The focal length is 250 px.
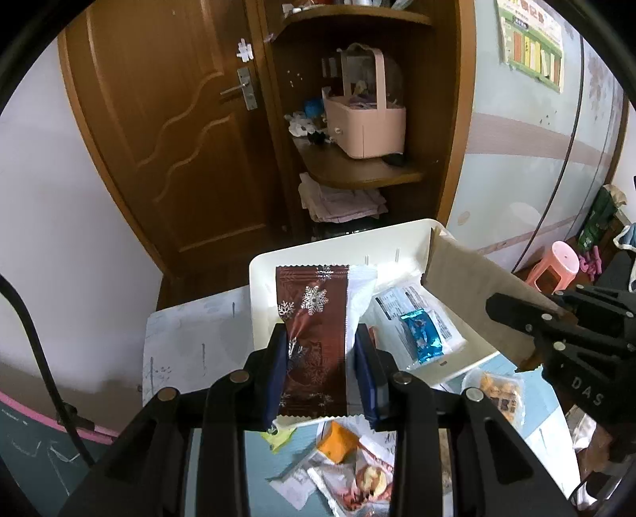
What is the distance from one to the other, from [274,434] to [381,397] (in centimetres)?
25.9

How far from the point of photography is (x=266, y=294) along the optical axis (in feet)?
1.25

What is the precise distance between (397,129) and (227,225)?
961mm

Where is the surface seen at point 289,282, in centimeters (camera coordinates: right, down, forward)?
(-1.3, 0.6, 11.8)

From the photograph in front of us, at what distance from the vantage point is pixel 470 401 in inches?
2.34

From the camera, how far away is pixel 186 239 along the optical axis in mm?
1200

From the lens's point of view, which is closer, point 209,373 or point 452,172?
point 209,373

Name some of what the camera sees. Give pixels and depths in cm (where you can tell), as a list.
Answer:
- table (187, 337): 37.2 cm
- blue-wrapped snack (421, 334): 29.1 cm
- white tray (262, 286)

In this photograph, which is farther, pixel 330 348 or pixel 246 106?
pixel 246 106

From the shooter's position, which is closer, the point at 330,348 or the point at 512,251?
the point at 330,348

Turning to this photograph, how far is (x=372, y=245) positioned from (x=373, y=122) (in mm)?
365

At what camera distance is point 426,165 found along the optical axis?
1.804ft

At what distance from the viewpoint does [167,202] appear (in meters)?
1.01

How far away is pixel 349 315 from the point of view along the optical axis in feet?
0.36

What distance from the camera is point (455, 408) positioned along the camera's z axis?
0.204 ft

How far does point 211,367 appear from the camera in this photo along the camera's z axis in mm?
335

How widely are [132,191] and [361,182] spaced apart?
1074 mm

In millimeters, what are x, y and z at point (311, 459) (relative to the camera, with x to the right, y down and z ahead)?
(-6, 225, 227)
